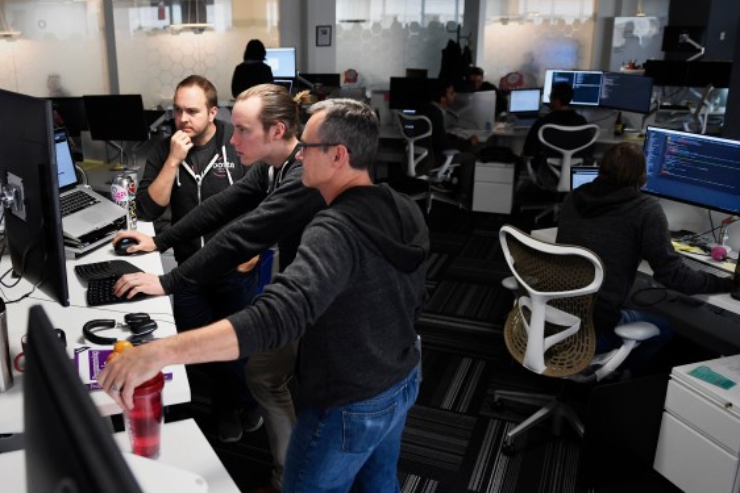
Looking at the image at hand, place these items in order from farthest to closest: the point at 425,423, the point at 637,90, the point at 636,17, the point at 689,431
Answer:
the point at 636,17, the point at 637,90, the point at 425,423, the point at 689,431

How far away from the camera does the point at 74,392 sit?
666mm

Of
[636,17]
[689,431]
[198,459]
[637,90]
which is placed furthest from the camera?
[636,17]

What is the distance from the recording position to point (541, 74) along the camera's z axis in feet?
31.2

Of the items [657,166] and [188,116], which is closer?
[188,116]

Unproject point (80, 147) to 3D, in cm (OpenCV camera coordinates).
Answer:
(-187, -64, 478)

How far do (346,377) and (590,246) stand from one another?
5.49 feet

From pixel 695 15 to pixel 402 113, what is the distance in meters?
4.79

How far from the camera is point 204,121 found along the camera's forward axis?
2961 mm

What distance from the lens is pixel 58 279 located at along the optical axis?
6.17 feet

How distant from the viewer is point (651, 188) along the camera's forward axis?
3818mm

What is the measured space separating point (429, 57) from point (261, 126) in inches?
302

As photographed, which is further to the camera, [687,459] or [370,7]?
[370,7]

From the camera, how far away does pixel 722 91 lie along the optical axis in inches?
277

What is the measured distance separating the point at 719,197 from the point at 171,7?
24.0 ft

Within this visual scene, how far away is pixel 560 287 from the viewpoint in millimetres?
2785

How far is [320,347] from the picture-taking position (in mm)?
1686

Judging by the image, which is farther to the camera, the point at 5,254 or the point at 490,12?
the point at 490,12

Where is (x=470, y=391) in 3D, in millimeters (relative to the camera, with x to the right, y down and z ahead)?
(493, 708, 3603)

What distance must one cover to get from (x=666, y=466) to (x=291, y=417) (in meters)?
1.45

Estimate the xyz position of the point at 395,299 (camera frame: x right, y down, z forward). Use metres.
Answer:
(0.06, 0.12, 1.70)

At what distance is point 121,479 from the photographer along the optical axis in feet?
1.78

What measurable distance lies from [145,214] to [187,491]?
2054mm
